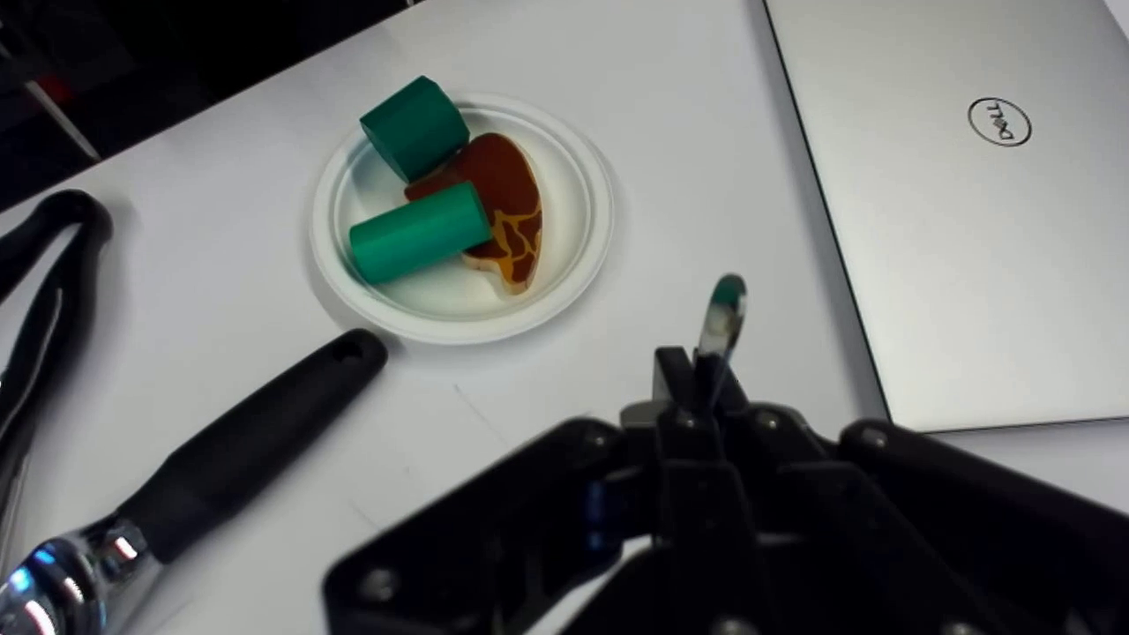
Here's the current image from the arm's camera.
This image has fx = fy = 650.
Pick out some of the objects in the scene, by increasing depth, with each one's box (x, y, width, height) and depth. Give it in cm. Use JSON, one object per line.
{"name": "black handled ice cream scoop", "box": [0, 330, 387, 305], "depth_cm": 23.0}
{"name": "black tongs", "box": [0, 190, 113, 369], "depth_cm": 28.4}
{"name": "green cylinder", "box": [349, 182, 142, 102], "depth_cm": 29.8}
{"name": "white plate", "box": [310, 94, 303, 250], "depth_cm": 31.8}
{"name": "silver Dell laptop", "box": [766, 0, 363, 430], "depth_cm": 36.5}

